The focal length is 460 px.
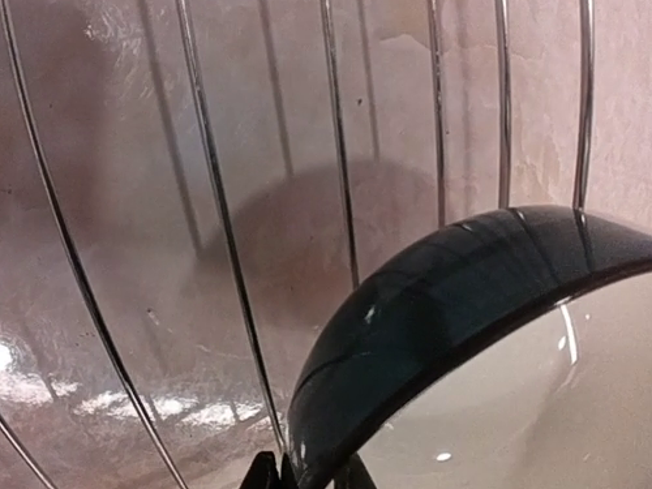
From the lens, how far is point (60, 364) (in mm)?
104

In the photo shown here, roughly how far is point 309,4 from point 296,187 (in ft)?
0.163

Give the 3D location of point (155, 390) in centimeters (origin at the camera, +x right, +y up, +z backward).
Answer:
(-4.9, -4.3, -12.3)

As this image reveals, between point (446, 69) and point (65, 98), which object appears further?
point (446, 69)

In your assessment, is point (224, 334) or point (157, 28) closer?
point (157, 28)

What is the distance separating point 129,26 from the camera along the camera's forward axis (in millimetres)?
87

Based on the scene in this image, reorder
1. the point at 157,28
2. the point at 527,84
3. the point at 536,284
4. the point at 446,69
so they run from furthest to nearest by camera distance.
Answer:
1. the point at 527,84
2. the point at 446,69
3. the point at 157,28
4. the point at 536,284

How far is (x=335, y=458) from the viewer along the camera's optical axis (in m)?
0.068

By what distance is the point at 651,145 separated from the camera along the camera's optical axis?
27.4 centimetres

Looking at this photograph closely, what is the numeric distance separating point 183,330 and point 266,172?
49 mm

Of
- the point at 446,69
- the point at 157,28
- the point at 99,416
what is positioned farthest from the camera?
the point at 446,69

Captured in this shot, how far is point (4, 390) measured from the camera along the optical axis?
0.317ft

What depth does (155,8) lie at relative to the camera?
8.9 cm

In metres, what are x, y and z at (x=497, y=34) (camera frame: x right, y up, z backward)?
(0.064, 0.076, -0.149)

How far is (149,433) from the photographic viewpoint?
0.127 m

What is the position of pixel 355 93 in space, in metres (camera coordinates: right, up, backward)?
(0.009, 0.043, -0.126)

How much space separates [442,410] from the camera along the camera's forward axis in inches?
5.00

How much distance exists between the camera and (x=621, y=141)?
0.238 metres

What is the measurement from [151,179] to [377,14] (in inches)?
3.05

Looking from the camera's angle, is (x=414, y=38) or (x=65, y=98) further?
(x=414, y=38)

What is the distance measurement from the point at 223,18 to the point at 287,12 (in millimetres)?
17

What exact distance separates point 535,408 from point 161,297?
0.117m

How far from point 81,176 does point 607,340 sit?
14.9cm
